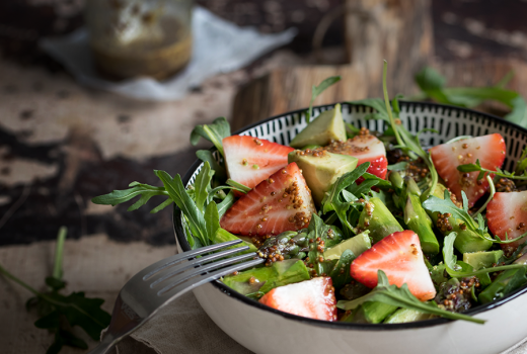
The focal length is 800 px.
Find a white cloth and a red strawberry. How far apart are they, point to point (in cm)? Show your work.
White cloth: at (201, 67), depth ≈ 63.9 cm
Red strawberry: at (273, 205), depth ≈ 30.3 cm
Difference across the image ≈ 11.2 cm
Depth difference = 63.9 − 30.3 = 33.6 cm
Straight-line distance = √(difference across the image² + depth difference²) = √(11.2² + 33.6²) = 35.4 cm
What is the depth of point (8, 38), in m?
0.67
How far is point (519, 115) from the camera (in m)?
0.40
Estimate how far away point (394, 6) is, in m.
0.55
